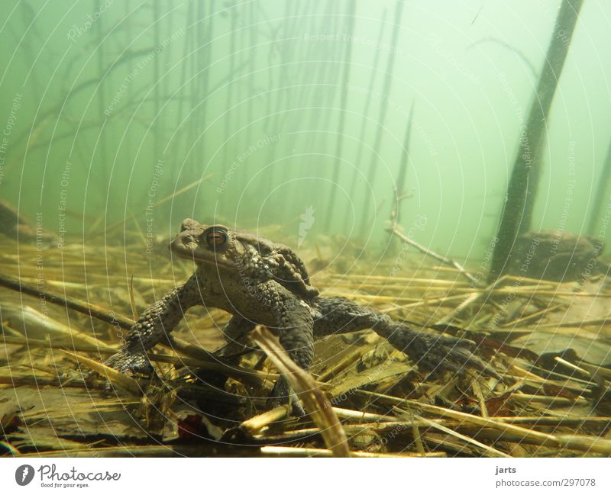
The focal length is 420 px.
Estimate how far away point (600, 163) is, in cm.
13.4
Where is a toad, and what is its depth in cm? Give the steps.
Position in the image: (272, 307)
Edge pixels: (174, 289), (495, 371)
Size in the image = sqrt((495 - 174)^2 + (371 - 289)^2) = 331 px
Physical size: about 8.5 cm
Distance = focal length * physical size / size in the image = 420 * 8.5 / 331 = 10.8 cm
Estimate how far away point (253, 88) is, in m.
0.13
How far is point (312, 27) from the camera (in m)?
0.11
